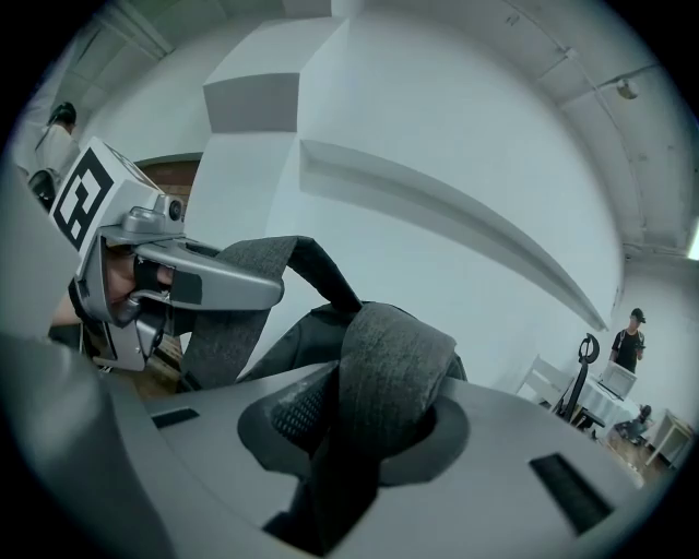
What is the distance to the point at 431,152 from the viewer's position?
19.58 inches

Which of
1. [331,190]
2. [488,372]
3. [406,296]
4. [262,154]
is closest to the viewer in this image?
[262,154]

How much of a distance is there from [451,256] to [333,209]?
59.0 cm

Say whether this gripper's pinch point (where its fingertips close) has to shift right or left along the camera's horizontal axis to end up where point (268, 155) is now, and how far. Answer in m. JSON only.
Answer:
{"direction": "left", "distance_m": 0.289}

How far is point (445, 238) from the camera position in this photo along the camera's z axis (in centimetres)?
70.6

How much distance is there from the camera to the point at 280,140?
45.8 centimetres

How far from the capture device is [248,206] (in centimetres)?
50.3

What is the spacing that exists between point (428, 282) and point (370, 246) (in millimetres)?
325

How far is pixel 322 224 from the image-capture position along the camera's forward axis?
677 mm

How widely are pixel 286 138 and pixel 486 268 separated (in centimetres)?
108.8

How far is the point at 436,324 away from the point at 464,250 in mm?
403

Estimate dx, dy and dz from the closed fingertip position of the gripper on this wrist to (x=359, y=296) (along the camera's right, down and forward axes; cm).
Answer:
(4.5, 1.5, 63.7)

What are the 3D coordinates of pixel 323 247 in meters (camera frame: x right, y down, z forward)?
(-0.119, -0.147, 0.697)

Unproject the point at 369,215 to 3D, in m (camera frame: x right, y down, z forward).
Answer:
(0.078, -0.282, 0.677)

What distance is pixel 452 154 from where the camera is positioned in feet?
1.638

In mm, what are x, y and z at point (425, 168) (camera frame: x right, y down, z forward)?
(270, -413, 507)

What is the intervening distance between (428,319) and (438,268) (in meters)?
0.261

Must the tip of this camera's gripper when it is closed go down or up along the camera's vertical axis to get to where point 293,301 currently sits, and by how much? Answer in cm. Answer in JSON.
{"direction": "down", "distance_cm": 4.1}

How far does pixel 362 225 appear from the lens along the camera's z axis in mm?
683

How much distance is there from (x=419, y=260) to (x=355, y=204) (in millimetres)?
379

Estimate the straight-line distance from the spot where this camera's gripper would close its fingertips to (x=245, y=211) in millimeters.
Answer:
624

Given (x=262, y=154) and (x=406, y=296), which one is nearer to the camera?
(x=262, y=154)

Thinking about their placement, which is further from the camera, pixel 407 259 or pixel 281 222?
pixel 407 259

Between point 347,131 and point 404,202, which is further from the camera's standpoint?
point 404,202

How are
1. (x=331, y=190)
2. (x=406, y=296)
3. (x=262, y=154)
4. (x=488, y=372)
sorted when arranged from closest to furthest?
(x=262, y=154) → (x=331, y=190) → (x=406, y=296) → (x=488, y=372)

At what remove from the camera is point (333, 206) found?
2.182 ft

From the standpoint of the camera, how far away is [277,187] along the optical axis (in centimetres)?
49.6
